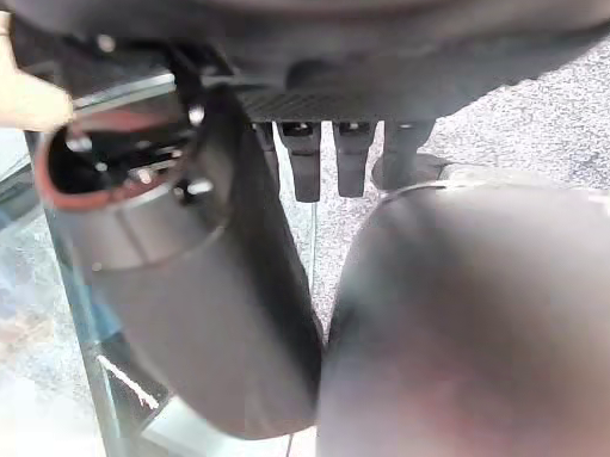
How far away from the viewer does pixel 436,320 sit, in cm? 8
How far away from the viewer does pixel 472,259 sit, in cm? 10
How far away from the viewer does pixel 227,189 sit, in cm? 6
How far away from the viewer does pixel 540,228 sit, in cm? 12
How far away from the viewer does pixel 425,426 sit, in cm? 7
How far away from the viewer does pixel 454,420 sit, in cm? 7
How much is the distance from pixel 540,228 to pixel 425,426, in cm? 9
Where along the depth axis is pixel 251,364, counting from the camera, in cm? 8
